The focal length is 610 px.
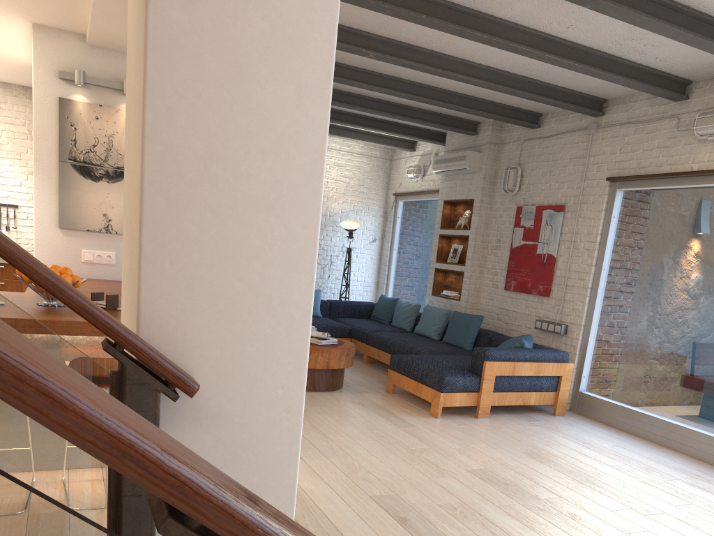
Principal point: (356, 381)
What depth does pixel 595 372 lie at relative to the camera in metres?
6.07

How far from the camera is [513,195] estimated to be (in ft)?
23.1

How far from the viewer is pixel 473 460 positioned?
14.4 ft

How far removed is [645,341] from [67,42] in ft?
17.9

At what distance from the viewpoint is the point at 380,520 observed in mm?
3256

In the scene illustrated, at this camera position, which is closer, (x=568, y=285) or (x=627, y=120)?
(x=627, y=120)

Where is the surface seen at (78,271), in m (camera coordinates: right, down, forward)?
(-2.36, -0.93, 5.14)

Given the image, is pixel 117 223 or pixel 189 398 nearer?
pixel 189 398

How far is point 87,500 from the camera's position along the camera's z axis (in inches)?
56.9

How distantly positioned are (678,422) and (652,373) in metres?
0.51

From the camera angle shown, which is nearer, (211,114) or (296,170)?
(211,114)

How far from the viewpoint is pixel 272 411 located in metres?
1.66

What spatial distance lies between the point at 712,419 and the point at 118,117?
5459 mm

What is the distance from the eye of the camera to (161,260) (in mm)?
1444

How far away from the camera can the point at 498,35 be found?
424 centimetres

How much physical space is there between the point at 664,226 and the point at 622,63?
1437mm

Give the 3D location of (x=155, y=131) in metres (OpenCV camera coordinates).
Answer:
(-0.46, -0.56, 1.37)

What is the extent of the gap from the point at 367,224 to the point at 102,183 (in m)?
5.30

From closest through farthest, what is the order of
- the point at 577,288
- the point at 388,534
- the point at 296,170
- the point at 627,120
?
1. the point at 296,170
2. the point at 388,534
3. the point at 627,120
4. the point at 577,288

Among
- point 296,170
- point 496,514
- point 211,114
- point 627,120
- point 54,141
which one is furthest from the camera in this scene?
point 627,120

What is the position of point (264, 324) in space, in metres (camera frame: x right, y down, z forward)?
(-0.24, -0.15, 1.59)

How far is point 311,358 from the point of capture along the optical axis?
19.0 ft

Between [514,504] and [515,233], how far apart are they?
4.19 m
